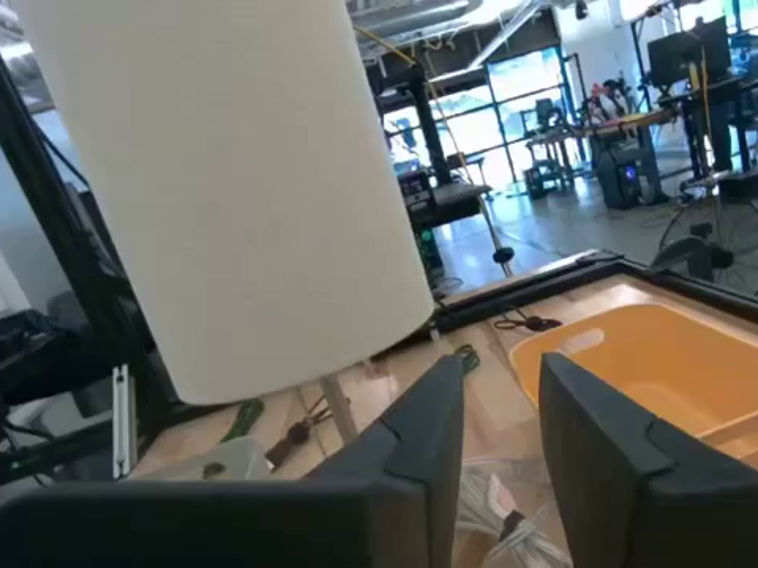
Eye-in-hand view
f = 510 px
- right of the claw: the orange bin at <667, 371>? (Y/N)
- Y
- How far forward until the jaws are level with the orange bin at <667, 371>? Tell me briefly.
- 299 millimeters ahead.
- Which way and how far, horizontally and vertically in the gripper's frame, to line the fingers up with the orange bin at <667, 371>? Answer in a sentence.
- It's 176 millimeters to the right and 172 millimeters down in the gripper's frame.
